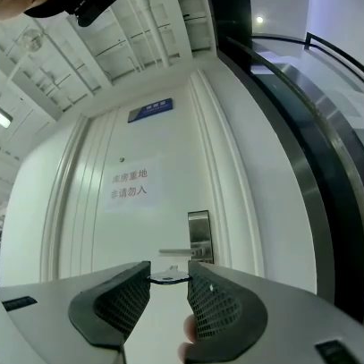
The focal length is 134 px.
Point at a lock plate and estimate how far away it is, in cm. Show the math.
Pixel: (199, 230)
Edge pixels: (190, 238), (211, 235)
Size in the image = √((211 − 190)² + (238 − 235)²) = 21 px
True size ≈ 6.8 cm
Distance = focal length × true size ÷ size in the image = 134 × 6.8 ÷ 21 = 43.4 cm
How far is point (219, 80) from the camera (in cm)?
62.2
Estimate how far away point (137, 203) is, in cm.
54.1
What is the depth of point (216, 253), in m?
0.379
